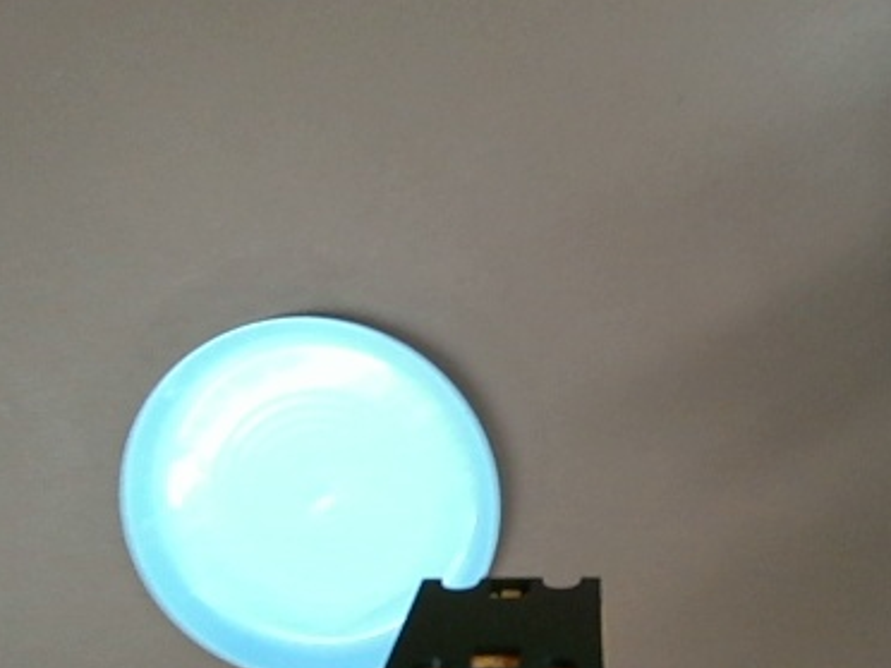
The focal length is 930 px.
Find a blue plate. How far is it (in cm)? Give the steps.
Position in the image: (307, 475)
Edges: (168, 616), (438, 372)
Size in the image = sqrt((438 - 168)^2 + (616 - 372)^2) = 364 px
True size ≈ 18.3 cm
Distance = focal length * true size / size in the image = 930 * 18.3 / 364 = 46.8 cm
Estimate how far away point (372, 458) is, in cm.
46.2
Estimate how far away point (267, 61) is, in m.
0.431
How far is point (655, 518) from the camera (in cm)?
47.6
